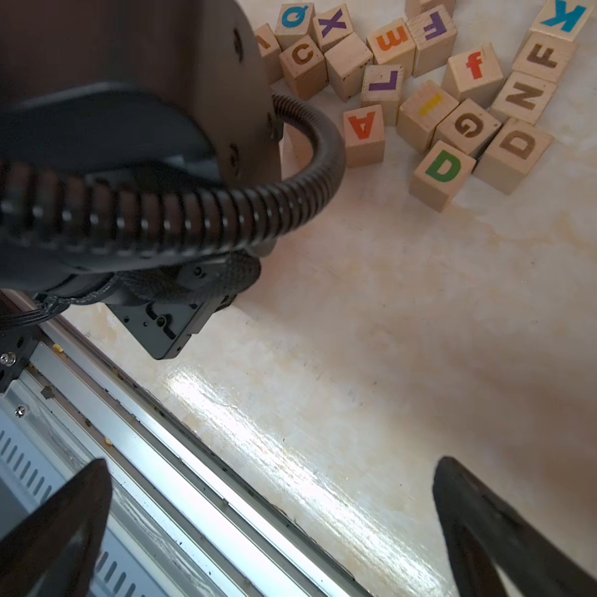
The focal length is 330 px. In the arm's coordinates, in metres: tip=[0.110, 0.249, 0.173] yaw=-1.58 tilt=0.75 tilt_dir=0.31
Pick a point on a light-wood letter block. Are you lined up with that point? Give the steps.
Light-wood letter block: pixel (520, 144)
Spot straight below the gripper: (329, 420)
Offset right in the picture ≈ 0.135 m
Offset up in the picture ≈ 0.169 m
Picture right, in the arm's axes = (cos(yaw), sin(yaw)) = (cos(-1.58), sin(-1.58)) = (-0.009, -1.000)
Picture up, in the arm's axes = (-sin(yaw), cos(yaw)) = (1.000, -0.009)
Move = offset right × picture right + offset up × picture up = 0.135 × (-0.009, -1.000) + 0.169 × (1.000, -0.009) = (0.168, -0.137) m
New position = tip + move = (0.110, 0.249) + (0.168, -0.137) = (0.278, 0.112) m
Distance to move = √(0.168² + (-0.137)²) = 0.217 m
Lined up (within 0.02 m)? 0.217 ≥ 0.02, so no
